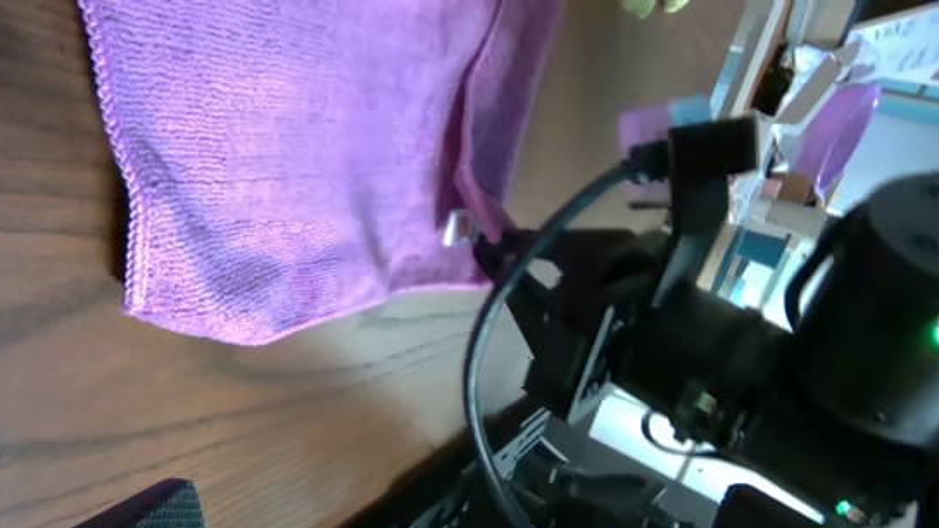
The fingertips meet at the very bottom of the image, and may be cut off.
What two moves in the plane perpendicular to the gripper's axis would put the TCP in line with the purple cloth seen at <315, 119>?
left by 5.0 centimetres / up by 4.5 centimetres

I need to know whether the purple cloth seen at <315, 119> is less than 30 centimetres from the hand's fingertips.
yes

